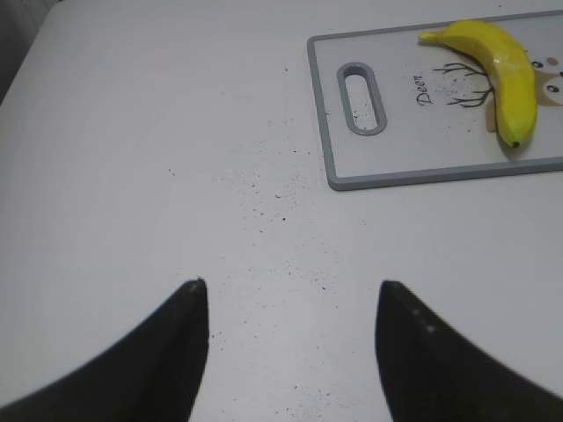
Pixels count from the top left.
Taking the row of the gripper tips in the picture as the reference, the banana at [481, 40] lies above it.
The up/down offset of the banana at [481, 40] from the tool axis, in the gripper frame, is 2.7 inches up.
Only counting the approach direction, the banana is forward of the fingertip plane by 14.9 inches.
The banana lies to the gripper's right.
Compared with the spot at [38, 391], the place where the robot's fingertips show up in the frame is higher.
